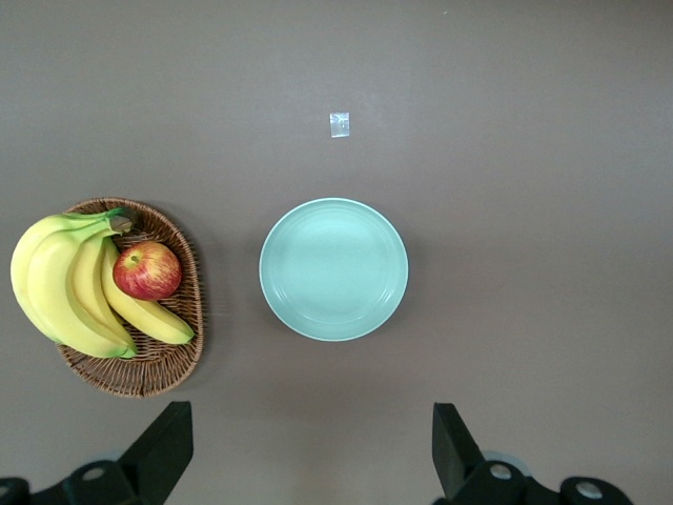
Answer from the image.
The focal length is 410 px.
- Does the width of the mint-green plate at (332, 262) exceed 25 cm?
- no
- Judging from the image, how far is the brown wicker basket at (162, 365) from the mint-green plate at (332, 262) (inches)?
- 11.3 in
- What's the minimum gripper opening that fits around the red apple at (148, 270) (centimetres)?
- 7.7 cm
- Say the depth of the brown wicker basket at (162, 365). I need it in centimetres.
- 58.3 cm
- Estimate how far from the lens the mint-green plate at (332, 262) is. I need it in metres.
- 0.562 m
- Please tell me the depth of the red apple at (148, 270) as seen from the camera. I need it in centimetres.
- 48.9 cm
